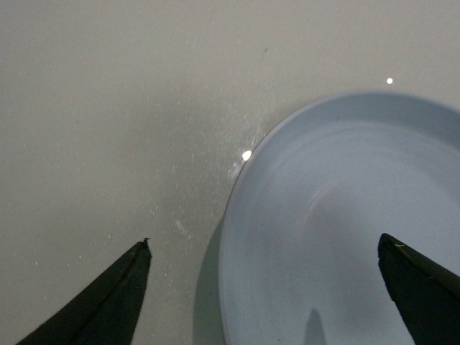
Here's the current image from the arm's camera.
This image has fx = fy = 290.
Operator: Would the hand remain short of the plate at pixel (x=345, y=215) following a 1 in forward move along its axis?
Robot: yes
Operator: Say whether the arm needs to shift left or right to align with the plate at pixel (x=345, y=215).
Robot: right
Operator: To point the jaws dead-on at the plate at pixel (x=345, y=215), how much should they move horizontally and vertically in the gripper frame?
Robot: right 2.2 in, then down 1.2 in
